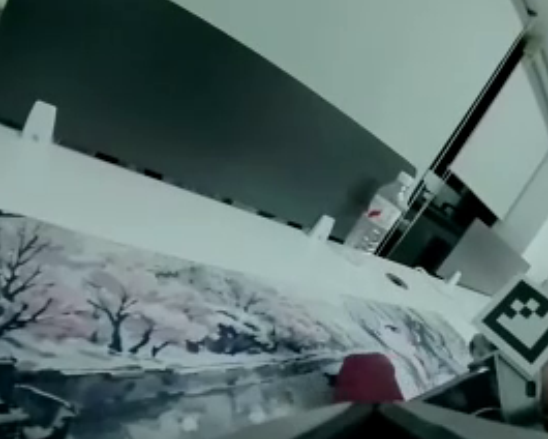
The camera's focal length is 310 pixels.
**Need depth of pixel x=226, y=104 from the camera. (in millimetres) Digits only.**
495

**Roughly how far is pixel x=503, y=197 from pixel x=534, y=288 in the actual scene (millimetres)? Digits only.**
1513

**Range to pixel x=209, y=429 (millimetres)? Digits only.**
200

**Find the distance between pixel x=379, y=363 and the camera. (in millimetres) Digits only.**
262

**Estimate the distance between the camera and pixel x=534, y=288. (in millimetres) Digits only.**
182

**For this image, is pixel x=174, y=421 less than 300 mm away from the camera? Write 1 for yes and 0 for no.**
1

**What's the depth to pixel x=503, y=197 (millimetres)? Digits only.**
1328

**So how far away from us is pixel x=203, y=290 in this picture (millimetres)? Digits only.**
345

